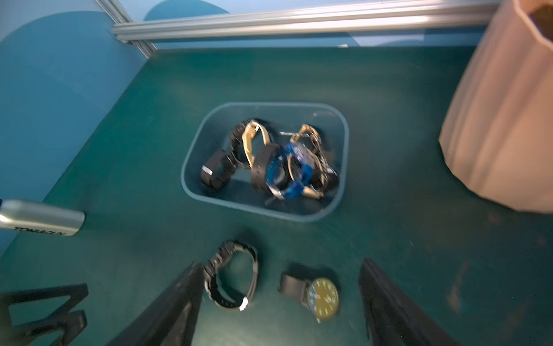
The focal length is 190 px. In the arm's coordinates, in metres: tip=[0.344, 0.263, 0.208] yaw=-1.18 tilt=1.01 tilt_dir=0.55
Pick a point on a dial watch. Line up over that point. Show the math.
Dial watch: pixel (323, 296)
Spot straight below the gripper: (310, 282)
Offset right in the picture ≈ 0.015 m
Offset up in the picture ≈ -0.014 m
Picture right, in the arm's axes = (cos(yaw), sin(yaw)) = (cos(-1.18), sin(-1.18)) = (0.381, -0.925)
Picture up, in the arm's axes = (-sin(yaw), cos(yaw)) = (0.925, 0.381)
Move = offset right · picture right + offset up · picture up = 0.015 · (0.381, -0.925) + (-0.014) · (0.925, 0.381) = (-0.007, -0.019) m
New position = tip + move = (0.344, 0.263) + (-0.007, -0.019) = (0.337, 0.244) m
Distance to move = √((-0.007)² + (-0.019)²) = 0.02025 m
Lined up before the move (within 0.02 m)? 0.02025 ≥ 0.02, so no
